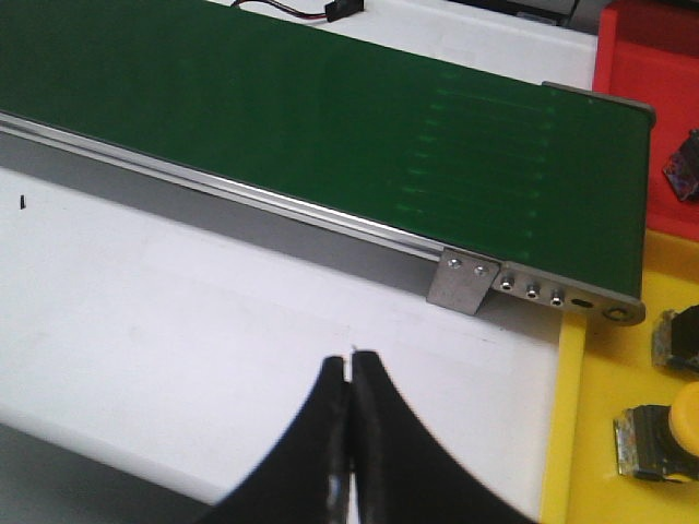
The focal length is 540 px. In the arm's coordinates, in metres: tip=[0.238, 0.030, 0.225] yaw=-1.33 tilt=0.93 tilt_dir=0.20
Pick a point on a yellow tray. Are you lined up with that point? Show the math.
Yellow tray: at (579, 427)
Spot straight below the gripper: (341, 521)
Gap right in the picture ≈ 0.144 m
Gap up in the picture ≈ 0.049 m
Picture right, in the arm's axes = (cos(yaw), sin(yaw)) = (cos(-1.33), sin(-1.33)) = (0.238, -0.971)
Picture up, in the arm's axes = (-sin(yaw), cos(yaw)) = (0.971, 0.238)
Move = gap right · picture right + gap up · picture up = 0.144 · (0.238, -0.971) + 0.049 · (0.971, 0.238) = (0.082, -0.128) m
New position = tip + move = (0.238, 0.030) + (0.082, -0.128) = (0.320, -0.098) m
Distance to move = √(0.082² + (-0.128)²) = 0.152 m
Lined up (within 0.02 m)? 0.152 ≥ 0.02, so no
